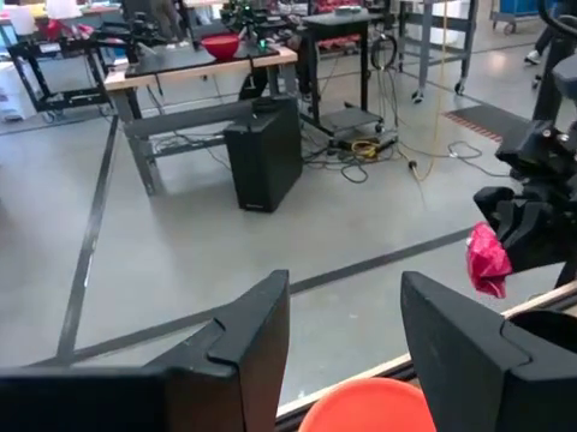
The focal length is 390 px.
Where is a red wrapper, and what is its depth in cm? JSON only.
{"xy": [488, 259], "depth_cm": 33.2}
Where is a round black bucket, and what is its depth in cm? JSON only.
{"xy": [557, 328], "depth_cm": 52.1}
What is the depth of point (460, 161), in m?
3.002
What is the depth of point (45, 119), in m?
4.592
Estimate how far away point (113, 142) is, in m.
3.891
